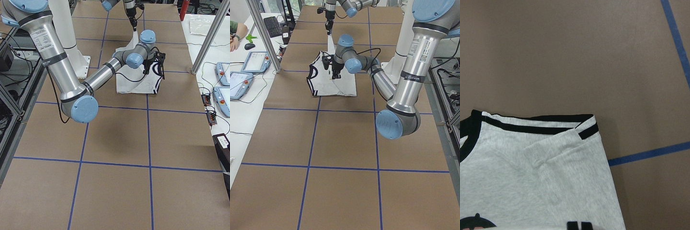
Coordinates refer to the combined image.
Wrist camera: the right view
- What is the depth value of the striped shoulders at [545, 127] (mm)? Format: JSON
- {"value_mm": 352}
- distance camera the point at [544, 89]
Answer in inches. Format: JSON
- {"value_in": 14.3}
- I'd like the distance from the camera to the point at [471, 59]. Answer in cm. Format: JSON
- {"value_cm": 39.4}
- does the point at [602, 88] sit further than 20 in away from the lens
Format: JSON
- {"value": false}
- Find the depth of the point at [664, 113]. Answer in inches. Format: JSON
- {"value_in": 12.8}
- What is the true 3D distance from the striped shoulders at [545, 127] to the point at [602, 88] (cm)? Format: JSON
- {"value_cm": 10.8}
